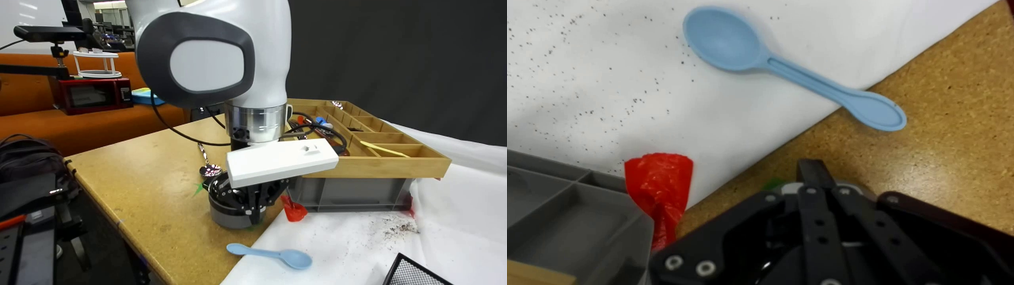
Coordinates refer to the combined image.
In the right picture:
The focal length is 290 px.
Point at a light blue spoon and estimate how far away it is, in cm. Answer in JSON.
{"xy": [725, 41], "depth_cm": 17.2}
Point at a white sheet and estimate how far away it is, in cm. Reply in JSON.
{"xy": [728, 114], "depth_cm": 19.1}
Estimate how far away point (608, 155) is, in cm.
20.7
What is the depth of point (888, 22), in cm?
17.1
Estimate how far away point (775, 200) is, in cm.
11.8
